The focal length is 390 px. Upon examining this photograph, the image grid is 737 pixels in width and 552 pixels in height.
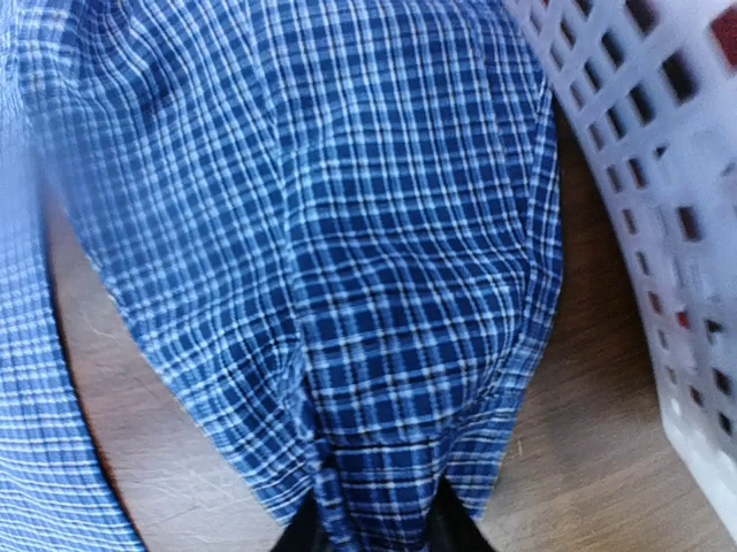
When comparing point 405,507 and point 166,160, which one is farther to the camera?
point 166,160

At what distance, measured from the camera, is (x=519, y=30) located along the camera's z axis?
88 mm

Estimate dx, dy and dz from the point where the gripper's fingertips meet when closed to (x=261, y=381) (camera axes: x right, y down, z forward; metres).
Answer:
(-0.030, -0.027, 0.001)

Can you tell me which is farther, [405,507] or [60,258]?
[60,258]

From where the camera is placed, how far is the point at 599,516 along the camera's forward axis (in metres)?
0.100

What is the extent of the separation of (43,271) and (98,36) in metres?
0.081

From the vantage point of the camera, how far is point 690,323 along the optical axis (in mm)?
62

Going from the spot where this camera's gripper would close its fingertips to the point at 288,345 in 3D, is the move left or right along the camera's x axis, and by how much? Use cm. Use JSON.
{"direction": "left", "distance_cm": 2.3}

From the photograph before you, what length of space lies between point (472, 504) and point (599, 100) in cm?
10.7

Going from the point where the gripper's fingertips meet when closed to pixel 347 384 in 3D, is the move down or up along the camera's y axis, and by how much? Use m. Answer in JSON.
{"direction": "up", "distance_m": 0.032}

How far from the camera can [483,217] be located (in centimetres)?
9.4

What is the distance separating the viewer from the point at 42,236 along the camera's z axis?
98 mm

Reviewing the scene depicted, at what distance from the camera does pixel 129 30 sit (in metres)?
0.091

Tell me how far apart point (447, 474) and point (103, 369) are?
107 millimetres

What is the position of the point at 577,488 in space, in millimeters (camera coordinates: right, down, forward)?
(65, 68, 100)

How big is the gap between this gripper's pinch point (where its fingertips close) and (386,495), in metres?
0.020

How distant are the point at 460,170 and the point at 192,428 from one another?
0.103 meters

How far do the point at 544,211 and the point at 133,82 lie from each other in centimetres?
12.4

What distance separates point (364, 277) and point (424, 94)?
49 millimetres

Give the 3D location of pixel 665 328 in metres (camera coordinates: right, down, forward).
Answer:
(0.071, 0.013, 0.077)

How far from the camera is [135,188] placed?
0.094m

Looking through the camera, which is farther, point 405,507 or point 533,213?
point 533,213

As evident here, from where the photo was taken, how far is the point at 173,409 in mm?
100

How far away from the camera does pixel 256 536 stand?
101mm

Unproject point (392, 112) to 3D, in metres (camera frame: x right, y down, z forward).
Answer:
(0.004, -0.040, 0.091)
